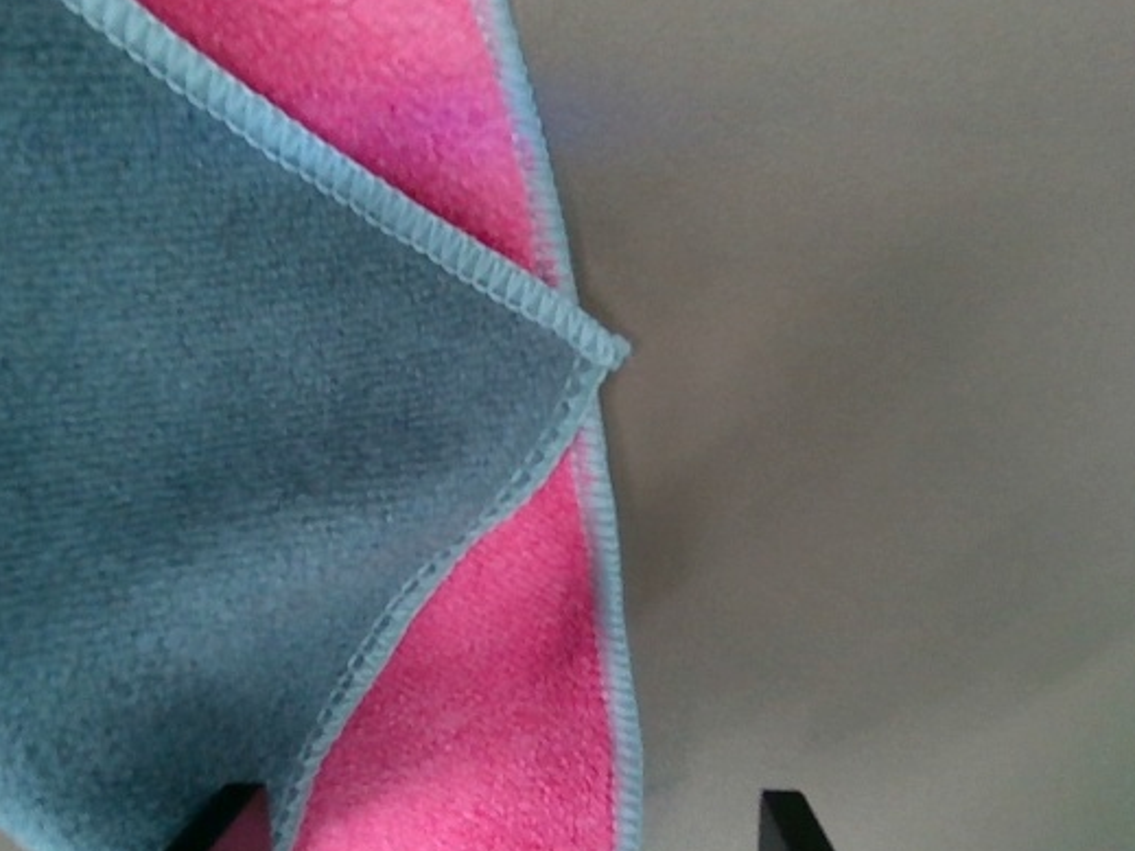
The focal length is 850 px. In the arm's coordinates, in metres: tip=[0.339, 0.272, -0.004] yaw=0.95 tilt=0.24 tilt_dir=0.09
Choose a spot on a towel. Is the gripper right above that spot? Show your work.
Towel: at (206, 397)
Spot straight below the gripper: (522, 808)
Gap right in the picture ≈ -0.047 m
Gap up in the picture ≈ 0.083 m
Picture right, in the arm's axes = (cos(yaw), sin(yaw)) = (cos(0.95), sin(0.95)) = (0.582, 0.813)
Picture up, in the arm's axes = (-sin(yaw), cos(yaw)) = (-0.813, 0.582)
Move = gap right * picture right + gap up * picture up = -0.047 * (0.582, 0.813) + 0.083 * (-0.813, 0.582) = (-0.095, 0.010) m
Target = tip + move = (0.339, 0.272) + (-0.095, 0.010) = (0.244, 0.282) m
Length of the move = sqrt((-0.095)^2 + 0.010^2) = 0.096 m
Lined up (within 0.02 m)? 0.096 >= 0.02, so no
